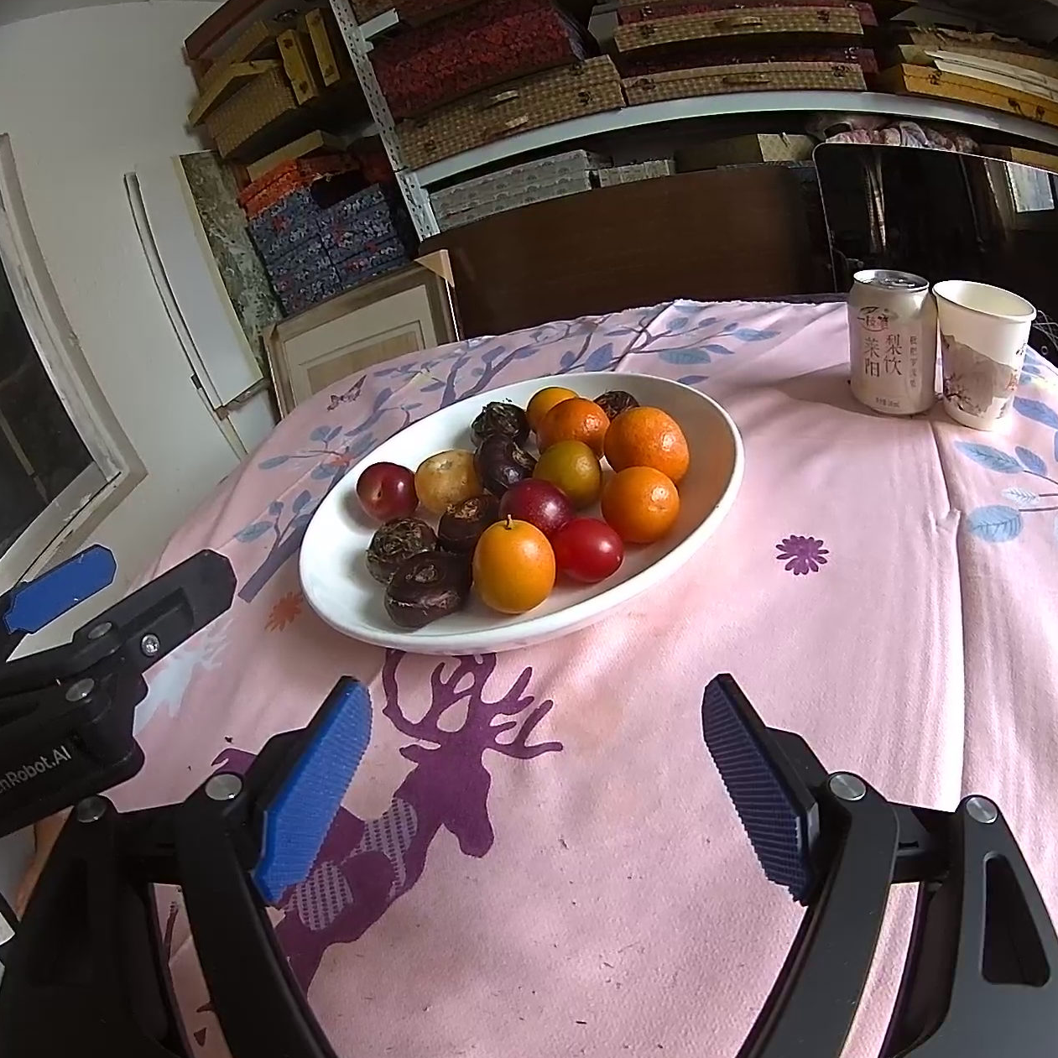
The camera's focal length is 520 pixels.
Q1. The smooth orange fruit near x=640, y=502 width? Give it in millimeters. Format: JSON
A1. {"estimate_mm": 36}

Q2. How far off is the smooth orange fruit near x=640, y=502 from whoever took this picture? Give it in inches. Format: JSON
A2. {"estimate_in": 9.1}

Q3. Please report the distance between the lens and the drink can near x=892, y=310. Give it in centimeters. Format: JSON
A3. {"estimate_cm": 23.6}

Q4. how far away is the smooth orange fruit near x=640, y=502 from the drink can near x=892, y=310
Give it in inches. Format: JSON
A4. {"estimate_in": 8.3}

